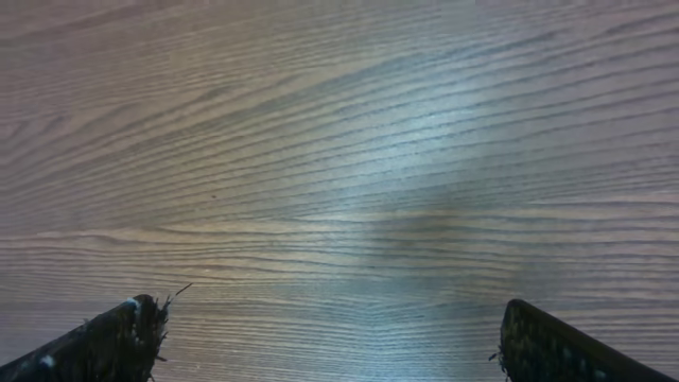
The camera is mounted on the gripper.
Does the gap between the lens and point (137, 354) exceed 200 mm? No.
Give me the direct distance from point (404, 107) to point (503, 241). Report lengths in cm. 12.4 cm.
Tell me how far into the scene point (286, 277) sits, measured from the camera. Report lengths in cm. 29.4 cm.
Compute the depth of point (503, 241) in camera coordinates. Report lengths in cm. 25.1 cm.
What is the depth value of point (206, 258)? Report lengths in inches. 12.3 in.
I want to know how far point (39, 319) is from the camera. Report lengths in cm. 36.4 cm.
